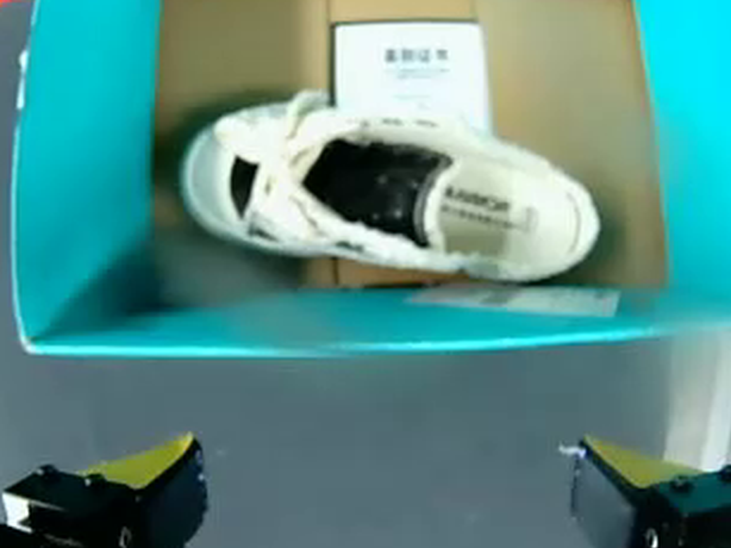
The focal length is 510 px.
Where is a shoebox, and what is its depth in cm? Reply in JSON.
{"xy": [194, 3], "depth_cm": 33.7}
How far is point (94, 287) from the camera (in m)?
0.258
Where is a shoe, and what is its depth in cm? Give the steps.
Position in the image: (301, 177)
Endpoints: (381, 263), (400, 114)
Size in the image = sqrt((400 - 381)**2 + (263 - 114)**2) = 150 px
Physical size ~ 8.0 cm
Distance from the camera = focal length * physical size / size in the image = 510 * 8.0 / 150 = 27.2 cm
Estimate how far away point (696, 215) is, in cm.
30.1
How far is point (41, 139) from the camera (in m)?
0.205
